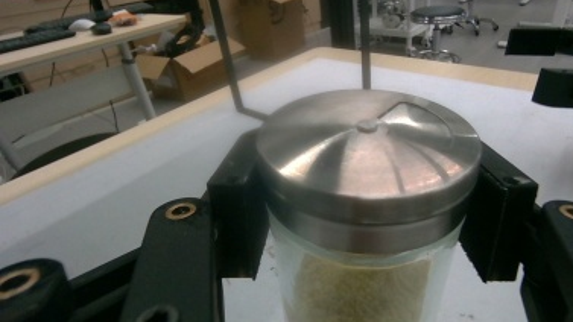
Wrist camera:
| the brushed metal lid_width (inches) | 1.9 |
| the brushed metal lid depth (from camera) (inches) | 2.8 |
